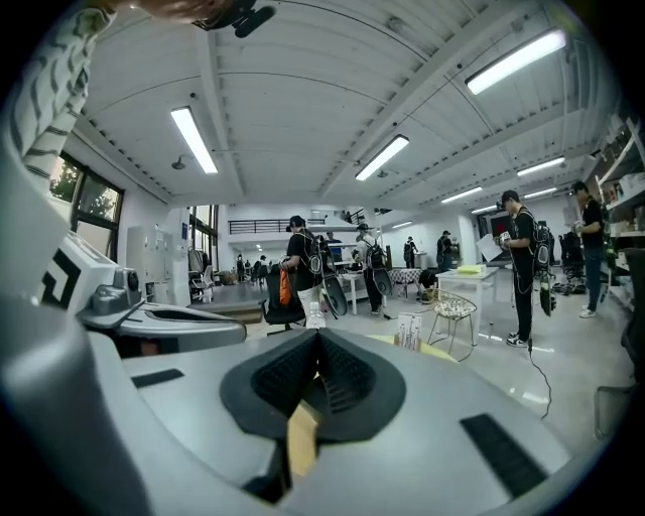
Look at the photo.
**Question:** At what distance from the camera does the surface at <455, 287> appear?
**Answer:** 1.425m from the camera.

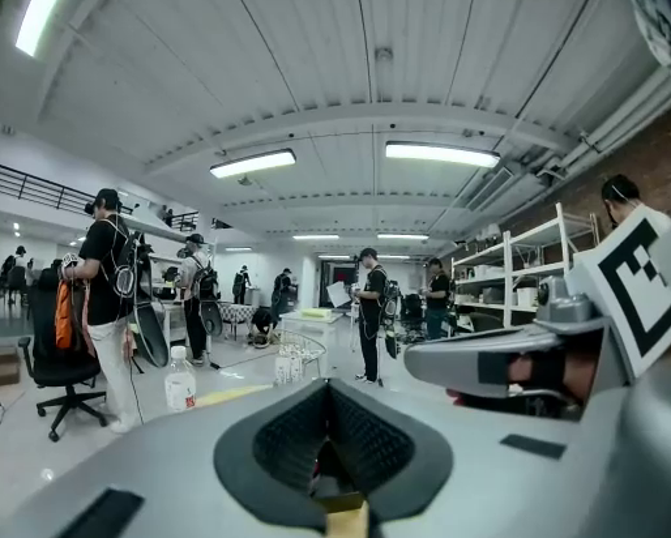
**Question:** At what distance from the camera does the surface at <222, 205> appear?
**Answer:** 3.962m from the camera.

